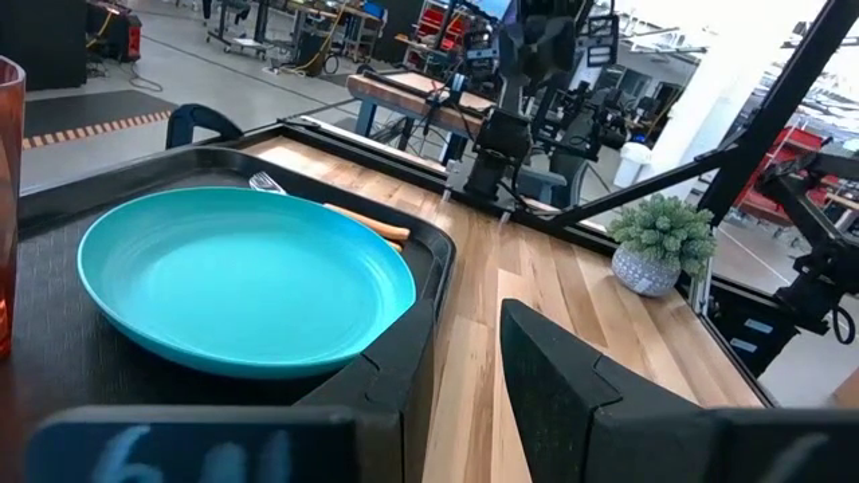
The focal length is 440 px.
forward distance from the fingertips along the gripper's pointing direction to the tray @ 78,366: 12.1 centimetres
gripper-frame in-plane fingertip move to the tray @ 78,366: left 22.4 centimetres / down 10.2 centimetres
